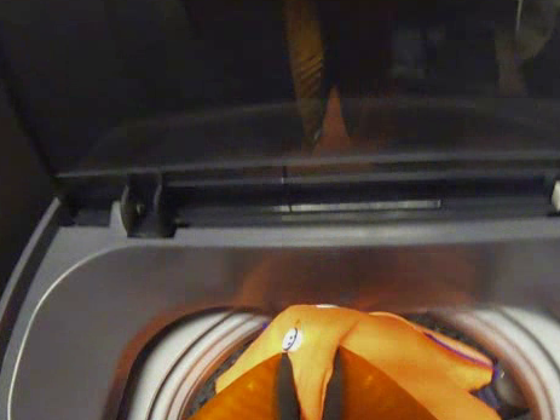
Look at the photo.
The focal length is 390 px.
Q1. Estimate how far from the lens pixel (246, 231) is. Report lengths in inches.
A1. Close to 7.9 in.

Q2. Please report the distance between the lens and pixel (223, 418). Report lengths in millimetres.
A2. It's about 99 mm away.

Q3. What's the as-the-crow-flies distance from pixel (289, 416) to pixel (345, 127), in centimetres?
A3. That's roughly 15.1 cm.

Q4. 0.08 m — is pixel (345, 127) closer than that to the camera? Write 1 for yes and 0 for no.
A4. 0

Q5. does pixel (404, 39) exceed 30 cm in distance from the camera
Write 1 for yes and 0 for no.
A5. 0

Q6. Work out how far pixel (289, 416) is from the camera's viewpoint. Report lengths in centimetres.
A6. That's 9.9 cm.

